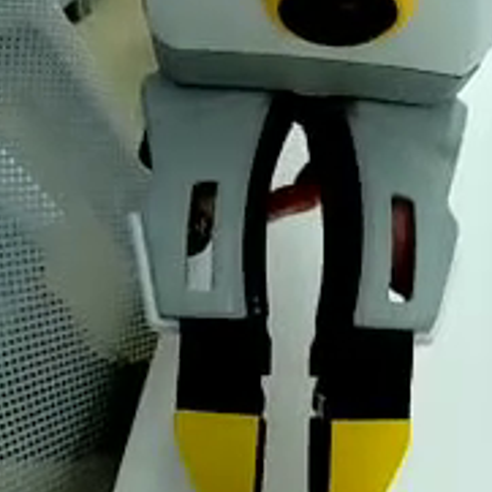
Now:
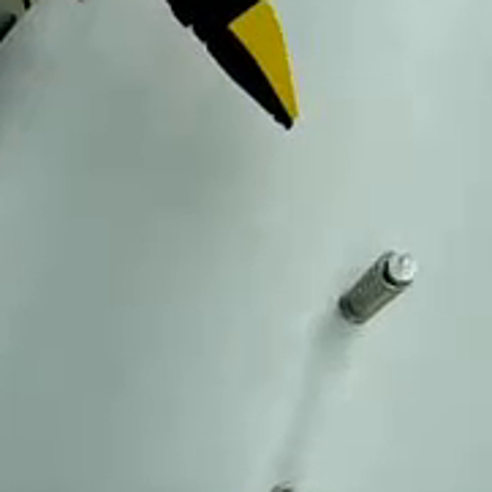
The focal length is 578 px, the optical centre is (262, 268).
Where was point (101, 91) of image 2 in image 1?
hidden
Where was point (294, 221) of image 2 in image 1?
out of view
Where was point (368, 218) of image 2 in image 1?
out of view
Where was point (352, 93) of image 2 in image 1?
out of view
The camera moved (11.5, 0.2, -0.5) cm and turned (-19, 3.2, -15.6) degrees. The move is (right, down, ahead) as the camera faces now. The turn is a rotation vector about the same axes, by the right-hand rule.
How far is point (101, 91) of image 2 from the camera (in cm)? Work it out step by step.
In image 1: hidden, so can't triangulate
Depth ~ 27.8 cm
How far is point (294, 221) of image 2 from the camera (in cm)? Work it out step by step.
In image 1: out of view, so can't triangulate
Depth ~ 27.3 cm
